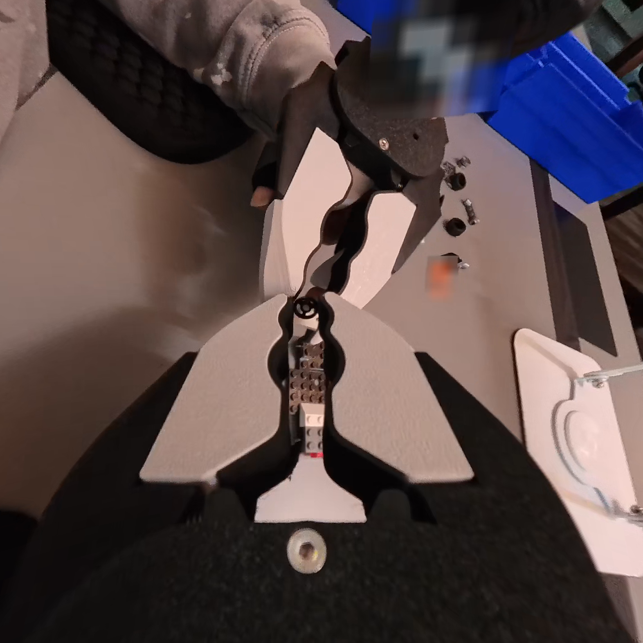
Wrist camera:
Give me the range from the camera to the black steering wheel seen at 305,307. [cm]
13.9 cm
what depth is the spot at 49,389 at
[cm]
17.0 cm
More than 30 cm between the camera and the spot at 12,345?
no
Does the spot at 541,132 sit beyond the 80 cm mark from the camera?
no
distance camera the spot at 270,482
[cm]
7.6 cm
